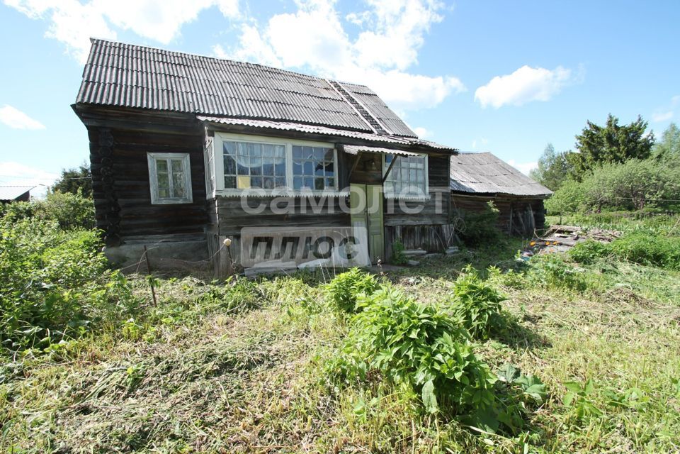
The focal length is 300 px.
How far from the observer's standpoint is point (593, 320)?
405 cm

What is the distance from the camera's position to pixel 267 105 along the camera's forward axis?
8.47 metres

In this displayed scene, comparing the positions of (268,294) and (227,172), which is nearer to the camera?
(268,294)

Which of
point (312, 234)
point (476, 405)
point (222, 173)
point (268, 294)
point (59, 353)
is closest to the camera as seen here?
point (476, 405)

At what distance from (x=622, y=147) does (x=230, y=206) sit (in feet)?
107

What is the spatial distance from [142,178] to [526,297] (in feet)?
28.5

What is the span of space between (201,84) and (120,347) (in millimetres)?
7578

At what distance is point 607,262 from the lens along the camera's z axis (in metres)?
7.02

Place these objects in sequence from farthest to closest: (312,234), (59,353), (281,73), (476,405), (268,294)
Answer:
(281,73), (312,234), (268,294), (59,353), (476,405)

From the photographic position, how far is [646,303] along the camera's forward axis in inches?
183

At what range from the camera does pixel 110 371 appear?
114 inches

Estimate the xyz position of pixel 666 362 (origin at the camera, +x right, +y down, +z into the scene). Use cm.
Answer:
(331, 138, 301)

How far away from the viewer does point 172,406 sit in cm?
250

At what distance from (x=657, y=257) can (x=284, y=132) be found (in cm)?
939

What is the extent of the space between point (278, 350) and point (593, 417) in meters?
2.87

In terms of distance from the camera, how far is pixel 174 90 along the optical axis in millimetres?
7738

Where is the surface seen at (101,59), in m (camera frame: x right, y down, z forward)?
(-6.27, -4.39, 7.79)

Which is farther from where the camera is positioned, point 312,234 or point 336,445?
point 312,234

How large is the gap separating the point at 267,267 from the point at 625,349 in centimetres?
609

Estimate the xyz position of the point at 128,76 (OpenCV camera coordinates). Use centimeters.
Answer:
(-541, -385, 758)

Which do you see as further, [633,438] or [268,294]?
[268,294]

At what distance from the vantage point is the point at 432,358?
2195 millimetres

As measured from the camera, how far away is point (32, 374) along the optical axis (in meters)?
2.85
